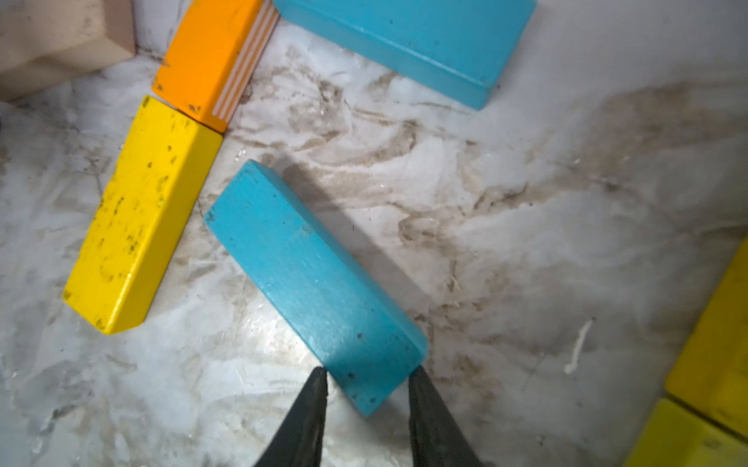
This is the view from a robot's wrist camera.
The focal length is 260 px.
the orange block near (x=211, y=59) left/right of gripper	left
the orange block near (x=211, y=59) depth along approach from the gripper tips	5 cm
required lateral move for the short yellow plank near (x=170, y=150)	left
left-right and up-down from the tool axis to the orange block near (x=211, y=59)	left 6 cm; up 10 cm
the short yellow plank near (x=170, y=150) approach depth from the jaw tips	4 cm
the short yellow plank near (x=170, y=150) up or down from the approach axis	up
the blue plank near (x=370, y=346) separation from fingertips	2 cm
